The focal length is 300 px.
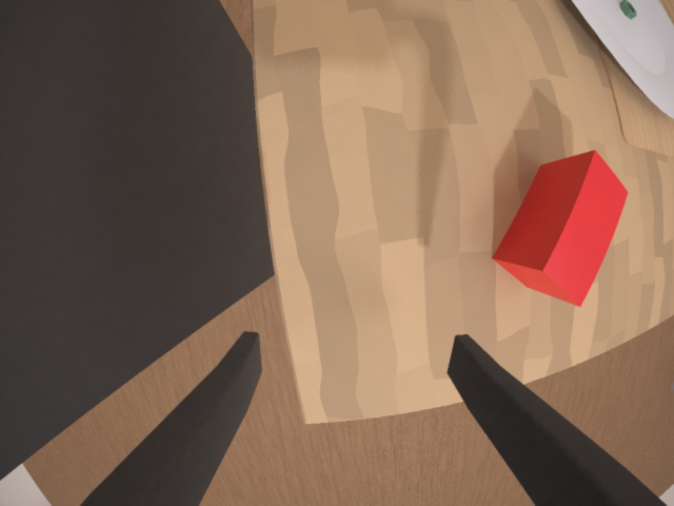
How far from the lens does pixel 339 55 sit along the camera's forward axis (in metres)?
0.130

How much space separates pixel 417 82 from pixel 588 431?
7.205 ft

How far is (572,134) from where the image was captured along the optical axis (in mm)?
129

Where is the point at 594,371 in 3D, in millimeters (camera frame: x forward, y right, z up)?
(1103, 1412, -650)

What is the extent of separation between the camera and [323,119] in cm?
13.4

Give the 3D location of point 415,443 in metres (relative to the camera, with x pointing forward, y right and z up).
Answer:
(1.153, 0.365, -0.883)

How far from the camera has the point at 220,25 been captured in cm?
53.5

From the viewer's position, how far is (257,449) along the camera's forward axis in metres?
1.179

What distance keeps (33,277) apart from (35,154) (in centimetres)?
9.6

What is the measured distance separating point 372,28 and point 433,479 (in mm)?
1734

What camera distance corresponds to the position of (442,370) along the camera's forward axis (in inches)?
5.67

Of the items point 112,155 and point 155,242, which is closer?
point 112,155

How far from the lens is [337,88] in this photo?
0.132m

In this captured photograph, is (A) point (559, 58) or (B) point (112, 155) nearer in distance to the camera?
(A) point (559, 58)

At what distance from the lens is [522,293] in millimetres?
139

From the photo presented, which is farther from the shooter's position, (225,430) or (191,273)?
(191,273)

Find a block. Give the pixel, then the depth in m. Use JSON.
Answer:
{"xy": [563, 227], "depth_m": 0.092}

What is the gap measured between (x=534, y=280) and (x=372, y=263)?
0.256 feet
